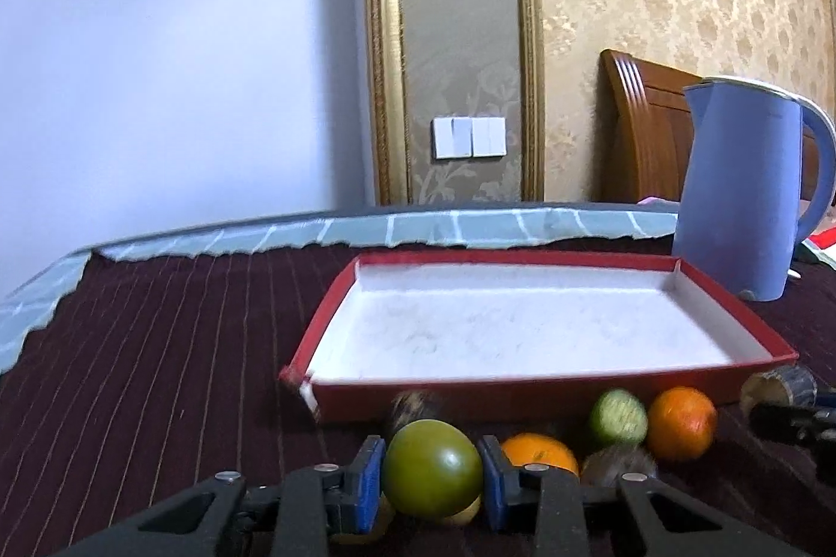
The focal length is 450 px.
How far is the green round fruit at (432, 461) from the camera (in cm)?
14.1
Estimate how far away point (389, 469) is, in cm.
13.5
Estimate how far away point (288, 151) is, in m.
0.888
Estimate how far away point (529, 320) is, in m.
0.349
